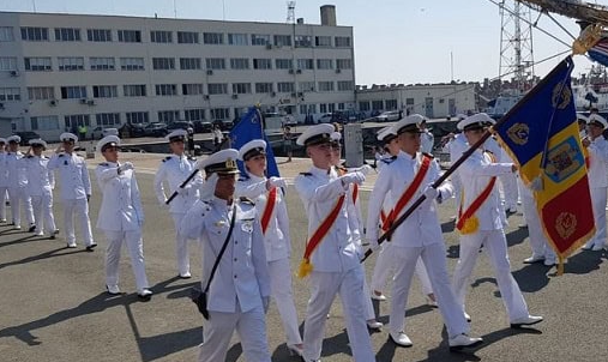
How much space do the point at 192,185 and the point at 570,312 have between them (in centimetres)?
547

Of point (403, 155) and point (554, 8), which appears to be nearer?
point (403, 155)

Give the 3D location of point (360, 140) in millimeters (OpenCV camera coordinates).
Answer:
(1883, -1338, 23779)

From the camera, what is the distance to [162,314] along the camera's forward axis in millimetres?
8260

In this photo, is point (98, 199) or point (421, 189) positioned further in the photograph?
point (98, 199)

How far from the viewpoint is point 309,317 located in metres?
5.94

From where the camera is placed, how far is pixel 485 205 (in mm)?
6889

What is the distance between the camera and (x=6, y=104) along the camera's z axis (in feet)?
214

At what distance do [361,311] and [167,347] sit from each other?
2353mm

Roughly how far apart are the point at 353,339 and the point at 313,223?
3.31ft

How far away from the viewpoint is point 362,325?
5.59 meters

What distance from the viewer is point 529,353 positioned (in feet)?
20.0

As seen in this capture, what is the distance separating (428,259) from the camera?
20.6 ft

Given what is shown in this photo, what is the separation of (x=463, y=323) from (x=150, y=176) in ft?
74.7

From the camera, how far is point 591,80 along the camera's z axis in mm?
74151

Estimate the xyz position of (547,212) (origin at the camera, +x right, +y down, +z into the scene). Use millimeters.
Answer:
(2144, 280, 6217)

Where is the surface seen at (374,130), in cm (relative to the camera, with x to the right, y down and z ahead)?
(501, -360, 5045)

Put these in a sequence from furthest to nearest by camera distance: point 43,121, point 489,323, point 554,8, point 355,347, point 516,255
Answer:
point 43,121 > point 554,8 > point 516,255 > point 489,323 > point 355,347

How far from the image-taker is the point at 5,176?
17.0 metres

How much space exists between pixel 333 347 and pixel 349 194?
155 cm

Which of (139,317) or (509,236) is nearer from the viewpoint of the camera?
(139,317)

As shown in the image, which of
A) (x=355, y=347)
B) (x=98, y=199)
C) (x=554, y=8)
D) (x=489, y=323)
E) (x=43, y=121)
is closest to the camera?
(x=355, y=347)

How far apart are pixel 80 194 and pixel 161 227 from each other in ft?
8.49
